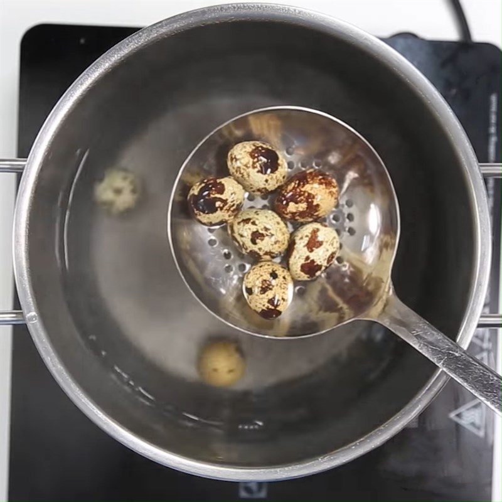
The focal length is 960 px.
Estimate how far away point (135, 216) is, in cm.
54.7
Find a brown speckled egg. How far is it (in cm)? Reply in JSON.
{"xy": [307, 196], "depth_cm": 49.9}
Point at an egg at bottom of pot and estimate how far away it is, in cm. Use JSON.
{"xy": [221, 363], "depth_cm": 54.2}
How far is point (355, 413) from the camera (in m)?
0.52
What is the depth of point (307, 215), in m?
0.51
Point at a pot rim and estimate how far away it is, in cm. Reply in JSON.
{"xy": [317, 26], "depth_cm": 45.9}
